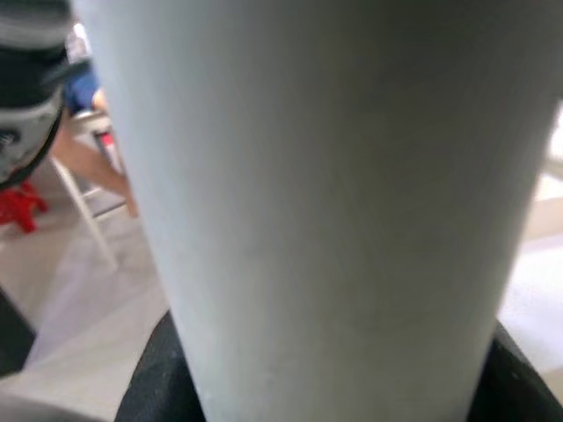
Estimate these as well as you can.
From where this photo was taken, how far away is the surface at <354, 101>?
Answer: 3.9 centimetres
From where this photo was taken, how far away is the surface at <326, 137>?
Answer: 4.0 centimetres
From where this photo was taken, how far away is the surface at <296, 312>?
Answer: 4.9 centimetres
From where this photo was taken, how far away is the surface at <502, 106>?
Answer: 4.1 centimetres
From where this photo was taken, how far away is the surface at <469, 101>?
Answer: 4.0 centimetres
From where this photo was taken, how far away is the surface at <515, 173>?
Answer: 4.6 centimetres
Now find how far the surface at <502, 106> is from the surface at <469, 101>.
Answer: 0.5 centimetres
Can you tell how far the surface at <288, 382> is from the camera?
Answer: 5.6 centimetres
